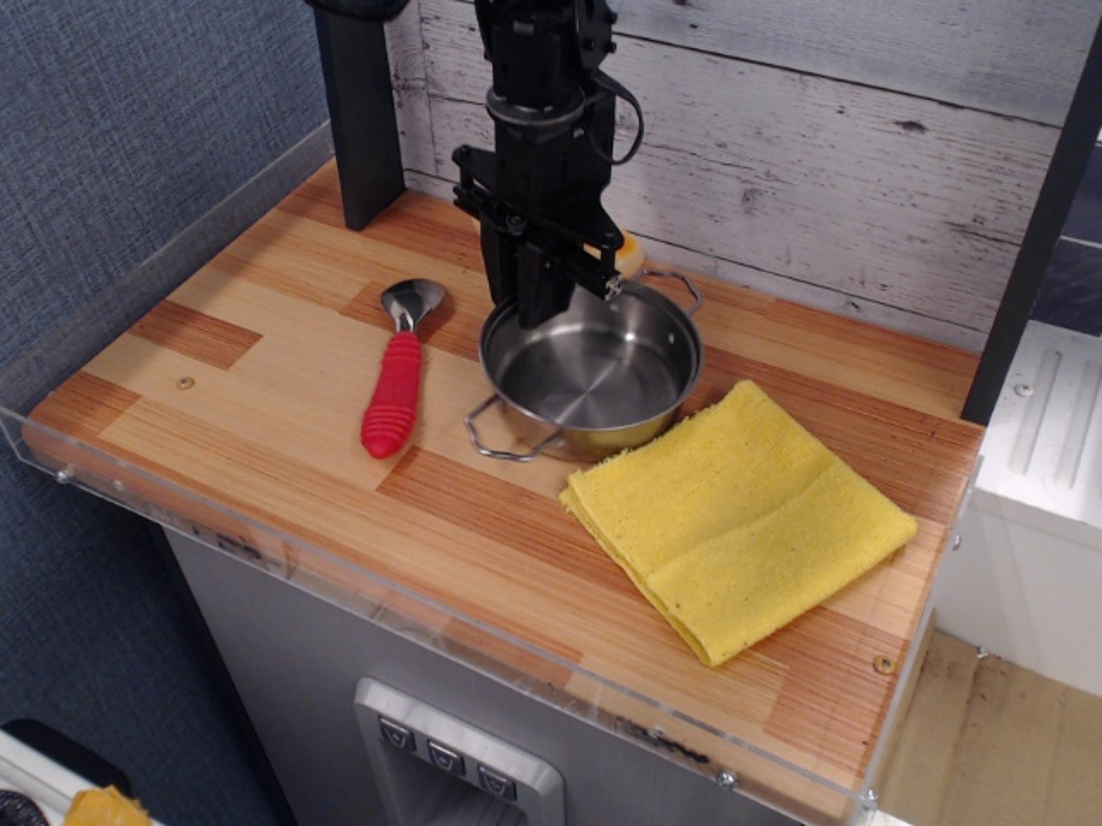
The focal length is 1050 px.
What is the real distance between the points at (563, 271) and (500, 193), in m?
0.04
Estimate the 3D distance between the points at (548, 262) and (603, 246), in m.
0.03
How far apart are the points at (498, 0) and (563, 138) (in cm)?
5.9
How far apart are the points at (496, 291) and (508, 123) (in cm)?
9.6
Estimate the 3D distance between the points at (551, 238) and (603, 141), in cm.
4.7
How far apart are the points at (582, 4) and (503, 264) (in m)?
0.13
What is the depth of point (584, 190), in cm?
46.2
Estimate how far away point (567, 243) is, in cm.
46.0
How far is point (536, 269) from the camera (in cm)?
46.1
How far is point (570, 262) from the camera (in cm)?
45.6
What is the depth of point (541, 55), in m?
0.41
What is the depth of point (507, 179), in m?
0.45
